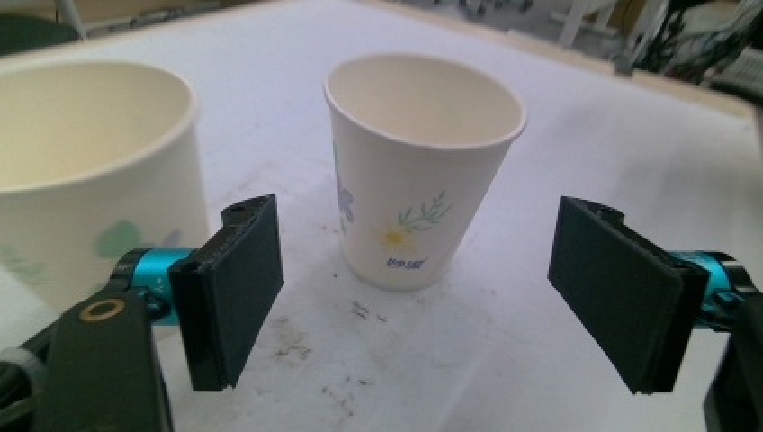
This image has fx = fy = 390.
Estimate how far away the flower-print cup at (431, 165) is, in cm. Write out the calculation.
True span ≈ 9.1 cm
Edge pixels: (419, 57), (444, 271)
Apparent span = sqrt((444 - 419)^2 + (271 - 57)^2) = 215 px
Depth = focal length * true span / apparent span = 390 * 9.1 / 215 = 16.5 cm
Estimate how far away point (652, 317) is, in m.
0.069
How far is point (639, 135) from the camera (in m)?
0.309
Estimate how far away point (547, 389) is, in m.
0.146
